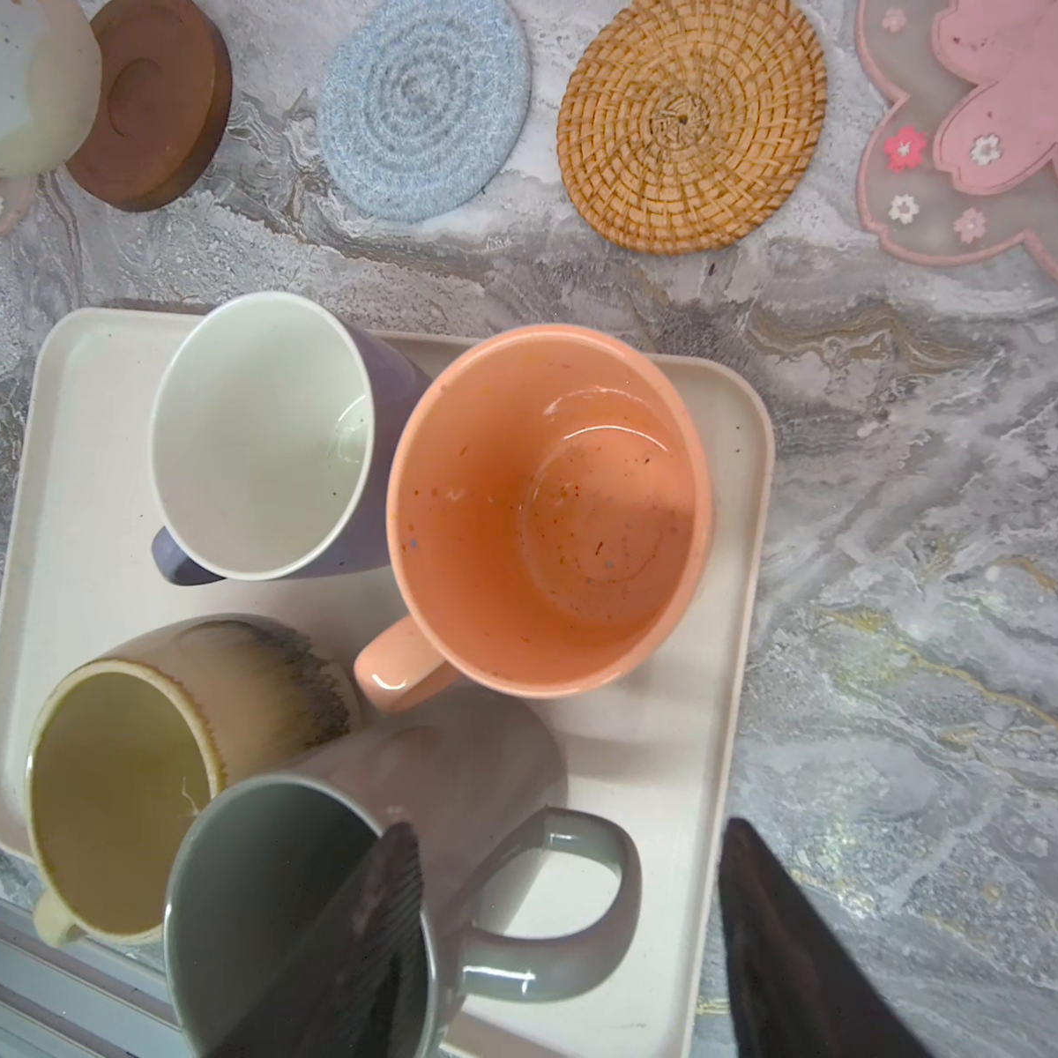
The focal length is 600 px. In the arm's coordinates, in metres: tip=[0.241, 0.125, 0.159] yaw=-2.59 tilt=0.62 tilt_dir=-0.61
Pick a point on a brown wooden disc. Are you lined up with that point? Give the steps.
Brown wooden disc: pixel (152, 110)
Where the gripper would land if lowered straight down: (659, 686)
Offset right in the image ≈ -0.259 m
Offset up in the image ≈ 0.270 m
Image right, in the arm's axes = (cos(yaw), sin(yaw)) = (cos(-2.59), sin(-2.59)) = (-0.852, -0.524)
Image up, in the arm's axes = (-sin(yaw), cos(yaw)) = (0.524, -0.852)
Move = offset right × image right + offset up × image up = -0.259 × (-0.852, -0.524) + 0.270 × (0.524, -0.852) = (0.362, -0.094) m
New position = tip + move = (0.241, 0.125) + (0.362, -0.094) = (0.603, 0.031) m
Length of the move = √(0.362² + (-0.094)²) = 0.374 m
Lined up (within 0.02 m)? 0.374 ≥ 0.02, so no
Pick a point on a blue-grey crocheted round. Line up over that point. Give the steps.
Blue-grey crocheted round: pixel (424, 105)
Where the gripper would land if lowered straight down: (659, 686)
Offset right in the image ≈ -0.101 m
Offset up in the image ≈ 0.242 m
Image right, in the arm's axes = (cos(yaw), sin(yaw)) = (cos(-2.59), sin(-2.59)) = (-0.852, -0.524)
Image up, in the arm's axes = (-sin(yaw), cos(yaw)) = (0.524, -0.852)
Move = offset right × image right + offset up × image up = -0.101 × (-0.852, -0.524) + 0.242 × (0.524, -0.852) = (0.213, -0.153) m
New position = tip + move = (0.241, 0.125) + (0.213, -0.153) = (0.454, -0.028) m
Length of the move = √(0.213² + (-0.153)²) = 0.262 m
Lined up before moving (within 0.02 m)? 0.262 ≥ 0.02, so no
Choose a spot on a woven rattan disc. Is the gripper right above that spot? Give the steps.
Woven rattan disc: pixel (689, 123)
Where the gripper would land if lowered straight down: (659, 686)
Offset right in the image ≈ 0.017 m
Offset up in the image ≈ 0.211 m
Image right, in the arm's axes = (cos(yaw), sin(yaw)) = (cos(-2.59), sin(-2.59)) = (-0.852, -0.524)
Image up, in the arm's axes = (-sin(yaw), cos(yaw)) = (0.524, -0.852)
Move = offset right × image right + offset up × image up = 0.017 × (-0.852, -0.524) + 0.211 × (0.524, -0.852) = (0.096, -0.189) m
New position = tip + move = (0.241, 0.125) + (0.096, -0.189) = (0.337, -0.064) m
Length of the move = √(0.096² + (-0.189)²) = 0.212 m
Lined up (within 0.02 m)? 0.212 ≥ 0.02, so no
